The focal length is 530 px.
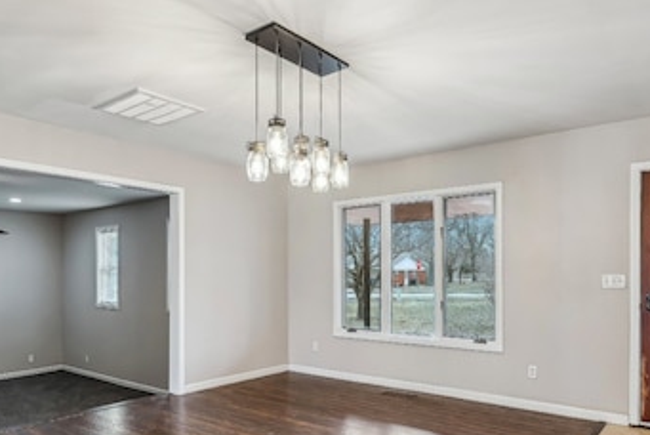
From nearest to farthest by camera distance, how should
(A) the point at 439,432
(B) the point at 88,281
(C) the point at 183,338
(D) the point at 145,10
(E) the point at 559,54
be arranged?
(D) the point at 145,10, (E) the point at 559,54, (A) the point at 439,432, (C) the point at 183,338, (B) the point at 88,281

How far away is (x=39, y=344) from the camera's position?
787 centimetres

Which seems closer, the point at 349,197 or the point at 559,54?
the point at 559,54

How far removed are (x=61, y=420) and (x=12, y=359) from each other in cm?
379

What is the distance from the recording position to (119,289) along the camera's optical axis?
7.32 m

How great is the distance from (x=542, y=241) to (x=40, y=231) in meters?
7.15

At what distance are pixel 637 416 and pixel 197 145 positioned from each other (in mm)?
4732

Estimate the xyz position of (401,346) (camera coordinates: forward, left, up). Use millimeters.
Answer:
(5959, -851, -1476)

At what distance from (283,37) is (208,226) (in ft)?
11.0

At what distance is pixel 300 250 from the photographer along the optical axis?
6.92 meters

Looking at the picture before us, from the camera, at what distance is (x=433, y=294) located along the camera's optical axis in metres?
5.83

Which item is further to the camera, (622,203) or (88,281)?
(88,281)

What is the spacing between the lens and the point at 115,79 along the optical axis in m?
3.64

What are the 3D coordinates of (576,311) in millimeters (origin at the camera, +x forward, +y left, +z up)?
(4931, -2281, -884)

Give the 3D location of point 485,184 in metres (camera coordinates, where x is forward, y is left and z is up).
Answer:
(5.57, -1.60, 0.30)

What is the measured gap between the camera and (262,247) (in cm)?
666

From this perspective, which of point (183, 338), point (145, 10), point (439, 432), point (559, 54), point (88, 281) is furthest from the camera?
point (88, 281)

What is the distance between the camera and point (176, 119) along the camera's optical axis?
4506 millimetres

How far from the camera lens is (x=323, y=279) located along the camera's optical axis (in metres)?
6.68

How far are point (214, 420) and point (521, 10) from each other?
382 centimetres

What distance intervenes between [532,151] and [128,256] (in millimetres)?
5189

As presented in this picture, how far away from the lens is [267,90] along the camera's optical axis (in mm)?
3918

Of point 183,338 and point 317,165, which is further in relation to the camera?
point 183,338
